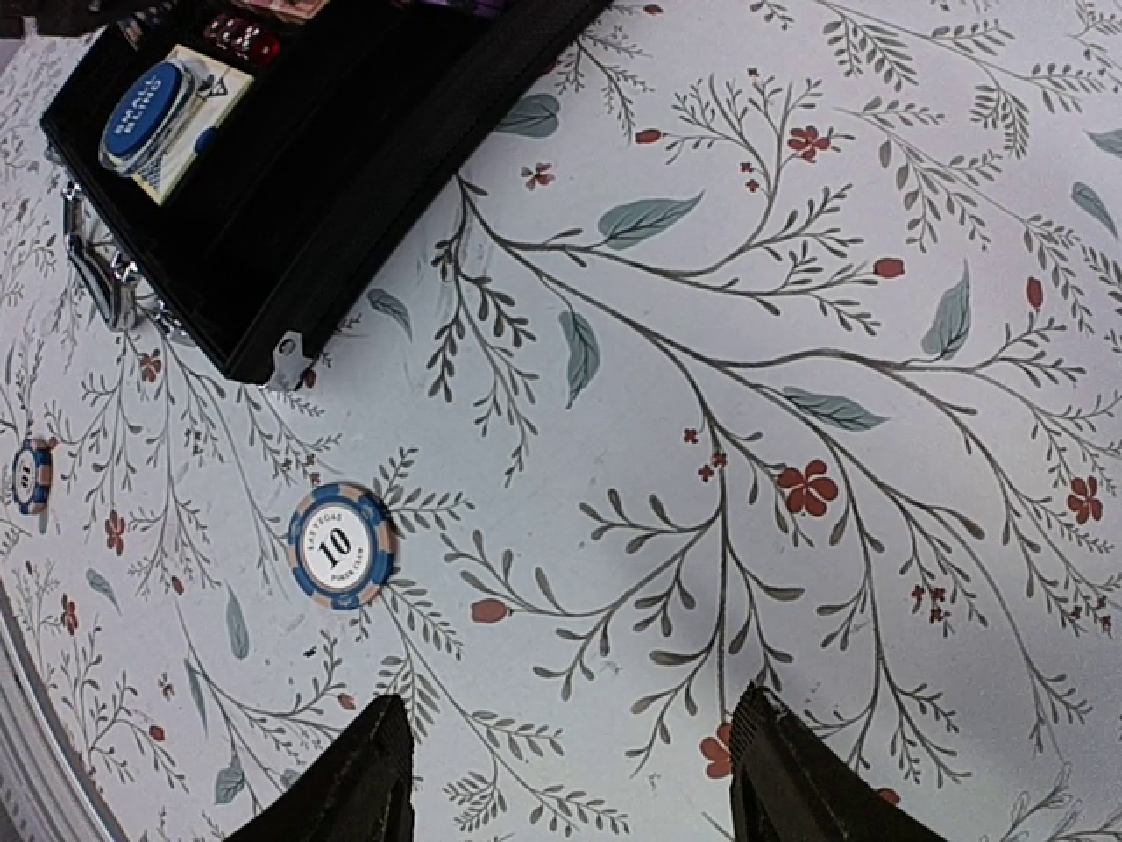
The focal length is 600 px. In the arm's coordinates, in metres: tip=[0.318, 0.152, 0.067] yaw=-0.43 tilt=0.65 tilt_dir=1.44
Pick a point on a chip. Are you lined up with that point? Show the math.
Chip: at (340, 535)
Spot straight below the gripper: (621, 650)
Offset right in the image: about -0.086 m
Offset up in the image: about 0.031 m
Image right, in the arm's axes = (cos(yaw), sin(yaw)) = (cos(-0.43), sin(-0.43)) = (0.909, -0.417)
Image up, in the arm's axes = (-sin(yaw), cos(yaw)) = (0.417, 0.909)
Move = offset right * image right + offset up * image up = -0.086 * (0.909, -0.417) + 0.031 * (0.417, 0.909) = (-0.065, 0.064) m
Goal = tip + move = (0.318, 0.152) + (-0.065, 0.064) = (0.253, 0.216) m
Distance to move = sqrt((-0.065)^2 + 0.064^2) = 0.091 m
Lined up (within 0.02 m)? 0.091 >= 0.02, so no
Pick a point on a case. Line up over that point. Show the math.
Case: at (344, 135)
Spot straight below the gripper: (621, 650)
Offset right in the image: about -0.090 m
Offset up in the image: about 0.169 m
Image right, in the arm's axes = (cos(yaw), sin(yaw)) = (cos(-0.43), sin(-0.43)) = (0.909, -0.417)
Image up, in the arm's axes = (-sin(yaw), cos(yaw)) = (0.417, 0.909)
Move = offset right * image right + offset up * image up = -0.090 * (0.909, -0.417) + 0.169 * (0.417, 0.909) = (-0.011, 0.191) m
Goal = tip + move = (0.318, 0.152) + (-0.011, 0.191) = (0.307, 0.343) m
Distance to move = sqrt((-0.011)^2 + 0.191^2) = 0.191 m
Lined up already (within 0.02 m)? 0.191 >= 0.02, so no
